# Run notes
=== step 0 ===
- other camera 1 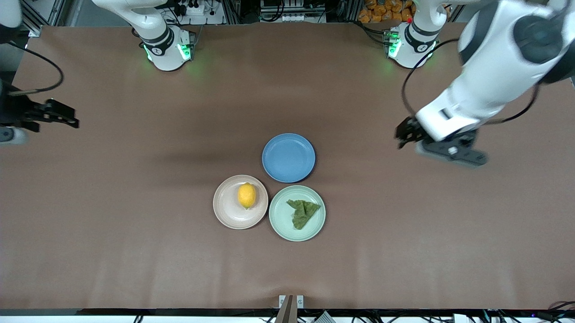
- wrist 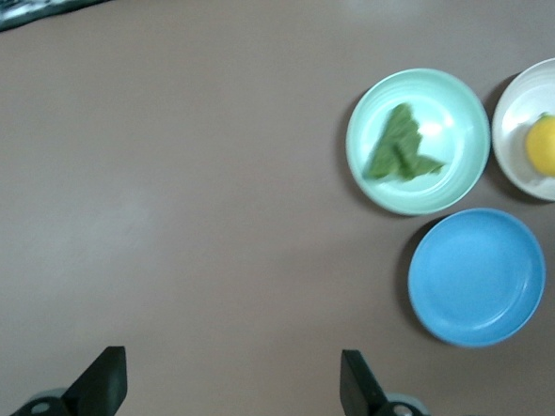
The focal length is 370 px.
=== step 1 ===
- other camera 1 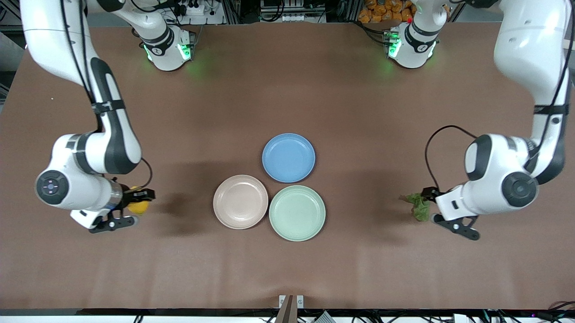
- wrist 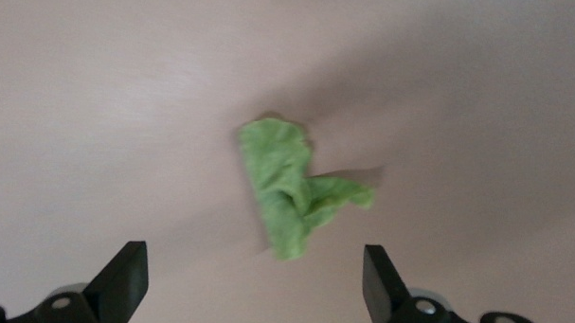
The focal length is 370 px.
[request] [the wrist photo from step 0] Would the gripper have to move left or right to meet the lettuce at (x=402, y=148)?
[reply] From what I can see, right.
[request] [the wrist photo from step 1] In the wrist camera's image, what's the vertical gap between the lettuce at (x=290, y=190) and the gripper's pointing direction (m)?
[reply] 0.004 meters up in the tool frame.
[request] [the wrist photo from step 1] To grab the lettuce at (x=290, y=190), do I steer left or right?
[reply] Hmm, right.
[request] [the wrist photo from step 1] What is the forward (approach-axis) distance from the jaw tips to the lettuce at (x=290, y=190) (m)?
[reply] That'd be 0.107 meters.
